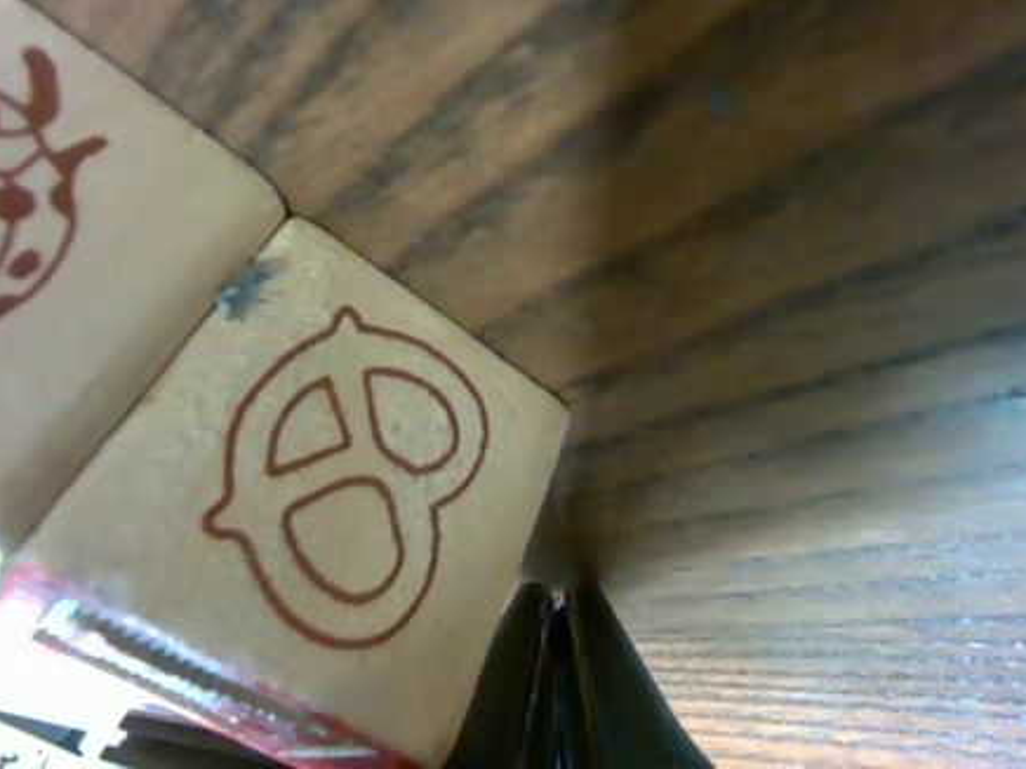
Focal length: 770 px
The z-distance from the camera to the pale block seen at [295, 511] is 0.051 meters.
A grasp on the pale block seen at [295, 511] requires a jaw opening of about 0.030 meters.
